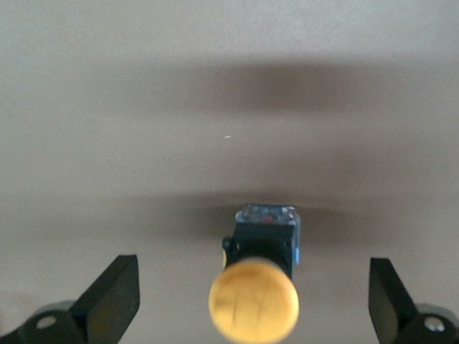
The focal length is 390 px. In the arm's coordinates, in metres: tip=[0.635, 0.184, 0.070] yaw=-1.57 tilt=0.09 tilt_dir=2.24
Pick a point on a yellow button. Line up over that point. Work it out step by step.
Yellow button: at (257, 287)
Where the gripper would land: (258, 266)
Error right in the picture ~ 0.000 m
Error up in the picture ~ -0.007 m
Picture right, in the arm's axes = (cos(yaw), sin(yaw)) = (cos(-1.57), sin(-1.57)) = (0.001, -1.000)
Picture up, in the arm's axes = (-sin(yaw), cos(yaw)) = (1.000, 0.001)
Move = error right * picture right + error up * picture up = 0.000 * (0.001, -1.000) + (-0.007) * (1.000, 0.001) = (-0.007, 0.000) m
Goal = tip + move = (0.635, 0.184) + (-0.007, 0.000) = (0.628, 0.184) m
Length of the move = sqrt((-0.007)**2 + 0.000**2) = 0.007 m
Lined up before moving (within 0.02 m)? 0.007 < 0.02, so yes
